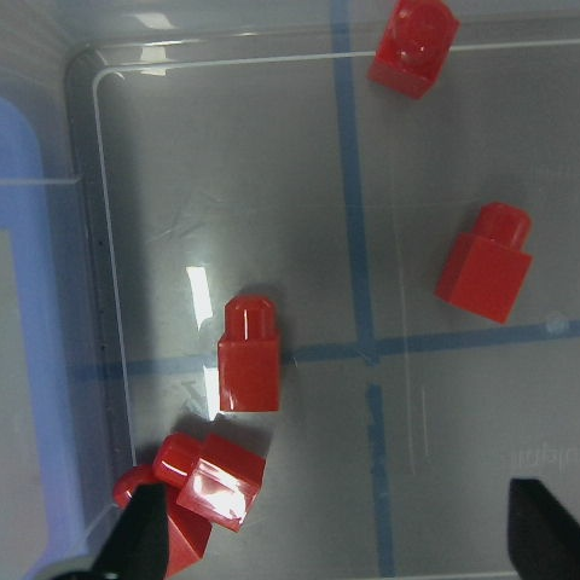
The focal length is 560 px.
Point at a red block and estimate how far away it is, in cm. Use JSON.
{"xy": [421, 30], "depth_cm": 25.2}
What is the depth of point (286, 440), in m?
0.33
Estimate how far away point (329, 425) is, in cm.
32.9
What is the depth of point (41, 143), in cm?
27.7
